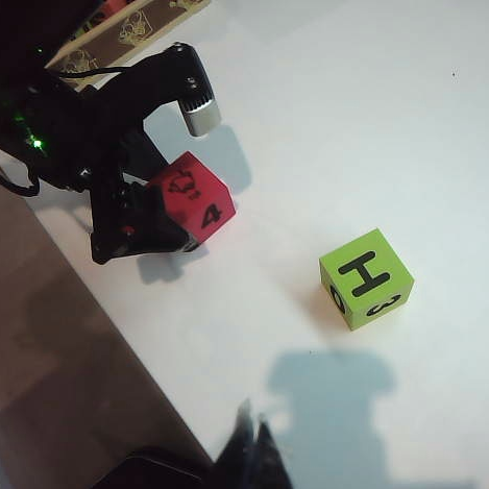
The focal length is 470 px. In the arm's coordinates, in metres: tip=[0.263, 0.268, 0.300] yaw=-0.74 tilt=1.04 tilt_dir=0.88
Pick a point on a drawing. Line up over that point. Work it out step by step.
Drawing: at (181, 181)
Going straight down, the gripper lands at: (317, 480)
Offset right in the image ~ -0.111 m
Offset up in the image ~ 0.216 m
Image right, in the arm's axes = (cos(yaw), sin(yaw)) = (cos(-0.74), sin(-0.74)) = (0.738, -0.674)
Image up, in the arm's axes = (-sin(yaw), cos(yaw)) = (0.674, 0.738)
Move = offset right * image right + offset up * image up = -0.111 * (0.738, -0.674) + 0.216 * (0.674, 0.738) = (0.064, 0.234) m
Goal = tip + move = (0.263, 0.268) + (0.064, 0.234) = (0.327, 0.502) m
Distance to move = sqrt(0.064**2 + 0.234**2) = 0.243 m
Already lined up (within 0.02 m)? 0.243 >= 0.02, so no
